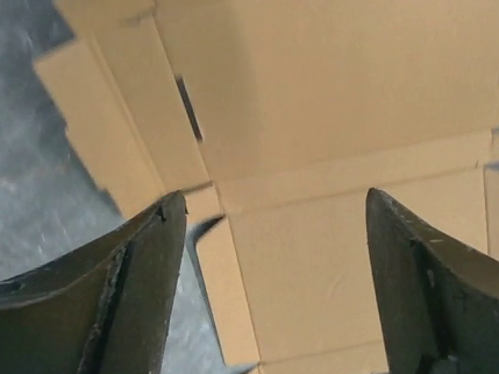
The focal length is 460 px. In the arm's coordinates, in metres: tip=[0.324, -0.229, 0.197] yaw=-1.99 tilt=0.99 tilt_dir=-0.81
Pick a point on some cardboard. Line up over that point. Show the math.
Cardboard: pixel (271, 80)
Spot straight below the gripper: (149, 176)
Gap right in the picture ≈ 0.053 m
Gap up in the picture ≈ 0.055 m
Picture right, in the arm's axes = (cos(yaw), sin(yaw)) = (cos(-1.99), sin(-1.99)) = (-0.407, -0.913)
Picture up, in the arm's axes = (-sin(yaw), cos(yaw)) = (0.913, -0.407)
Move = gap right * picture right + gap up * picture up = 0.053 * (-0.407, -0.913) + 0.055 * (0.913, -0.407) = (0.029, -0.071) m
Goal = tip + move = (0.324, -0.229) + (0.029, -0.071) = (0.353, -0.300) m
Length of the move = sqrt(0.029^2 + (-0.071)^2) = 0.077 m
Lined up before the move (within 0.02 m)? 0.077 >= 0.02, so no
